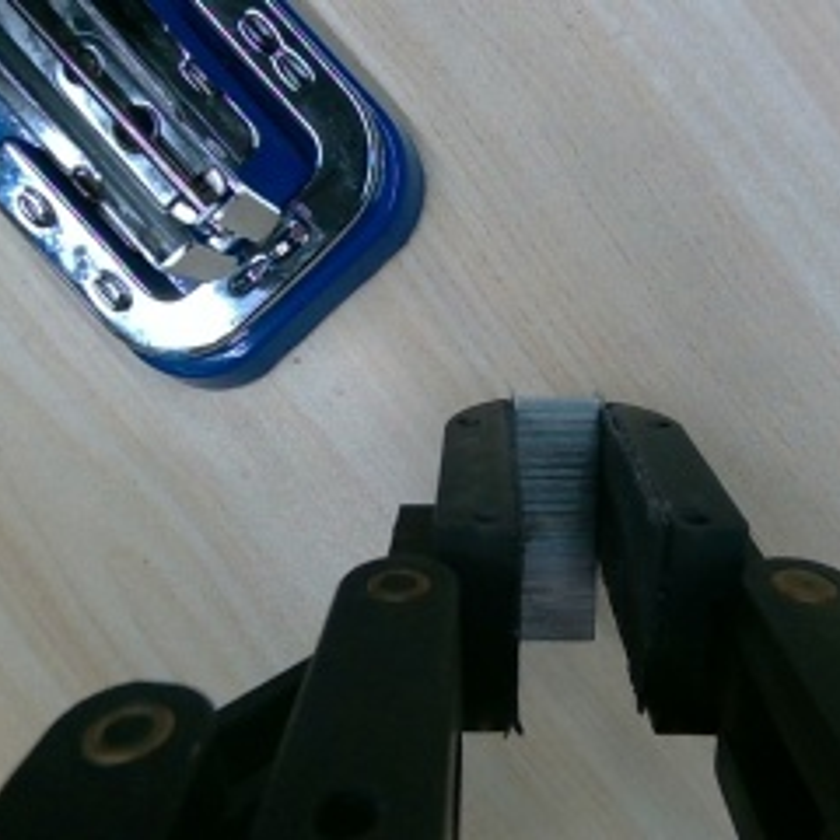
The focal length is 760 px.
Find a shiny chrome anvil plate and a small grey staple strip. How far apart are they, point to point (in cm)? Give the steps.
Shiny chrome anvil plate: pixel (180, 148), depth ≈ 11.7 cm
Small grey staple strip: pixel (551, 421), depth ≈ 10.5 cm
Offset across the image ≈ 7.0 cm
Depth offset = 11.7 − 10.5 = 1.2 cm
Total distance = √(offset across the image² + depth offset²) = √(7.0² + 1.2²) = 7.1 cm
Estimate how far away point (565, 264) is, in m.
0.133
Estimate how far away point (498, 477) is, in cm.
8.4
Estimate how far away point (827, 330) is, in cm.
13.3
